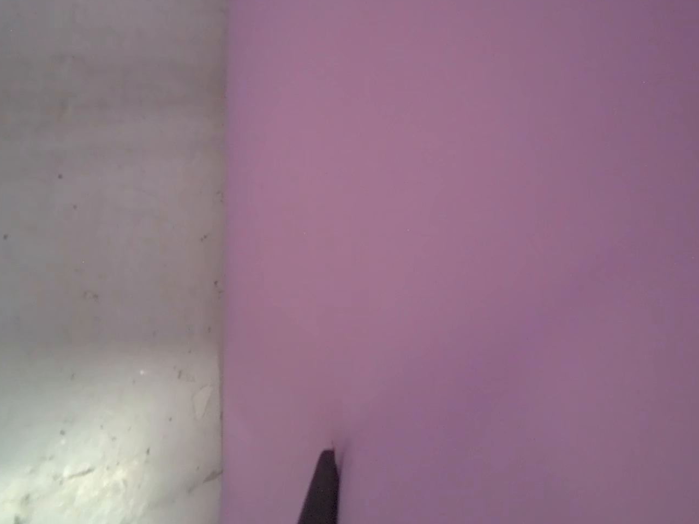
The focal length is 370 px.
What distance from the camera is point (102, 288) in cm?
10.3

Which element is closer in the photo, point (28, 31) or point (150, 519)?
point (28, 31)

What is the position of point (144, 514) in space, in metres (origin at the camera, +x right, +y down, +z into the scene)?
(-0.067, 0.077, 0.119)

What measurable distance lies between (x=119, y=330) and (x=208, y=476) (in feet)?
0.203

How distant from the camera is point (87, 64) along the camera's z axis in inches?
3.70

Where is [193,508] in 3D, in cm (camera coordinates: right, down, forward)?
(-5.6, 8.2, 13.1)

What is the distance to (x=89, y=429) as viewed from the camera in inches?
4.16

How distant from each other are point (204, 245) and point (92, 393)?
0.051 metres

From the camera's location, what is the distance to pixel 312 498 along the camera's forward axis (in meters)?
0.076

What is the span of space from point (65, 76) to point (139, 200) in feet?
0.107

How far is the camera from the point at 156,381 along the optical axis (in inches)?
4.57

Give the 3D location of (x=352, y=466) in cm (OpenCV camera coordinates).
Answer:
(0.1, 4.5, 8.7)

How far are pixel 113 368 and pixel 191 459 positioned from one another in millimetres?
43

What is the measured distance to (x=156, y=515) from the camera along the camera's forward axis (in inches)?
4.80

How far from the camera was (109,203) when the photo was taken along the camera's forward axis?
0.101 meters

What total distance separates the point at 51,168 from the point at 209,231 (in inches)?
1.69

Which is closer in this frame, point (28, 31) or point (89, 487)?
point (28, 31)

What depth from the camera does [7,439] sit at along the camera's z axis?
94 mm

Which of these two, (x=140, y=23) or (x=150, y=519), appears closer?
(x=140, y=23)

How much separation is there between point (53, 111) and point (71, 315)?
0.163ft

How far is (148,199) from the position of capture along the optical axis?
0.352ft
